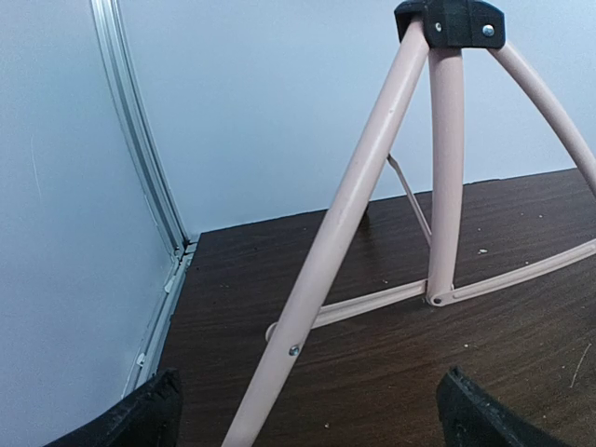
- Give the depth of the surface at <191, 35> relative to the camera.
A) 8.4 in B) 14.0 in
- B
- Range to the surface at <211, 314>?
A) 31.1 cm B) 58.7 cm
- A
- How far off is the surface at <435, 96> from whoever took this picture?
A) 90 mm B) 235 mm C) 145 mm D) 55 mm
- C
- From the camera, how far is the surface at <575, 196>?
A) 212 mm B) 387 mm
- B
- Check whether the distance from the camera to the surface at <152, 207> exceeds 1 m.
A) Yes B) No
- B
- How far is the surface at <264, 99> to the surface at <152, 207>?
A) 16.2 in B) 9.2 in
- B
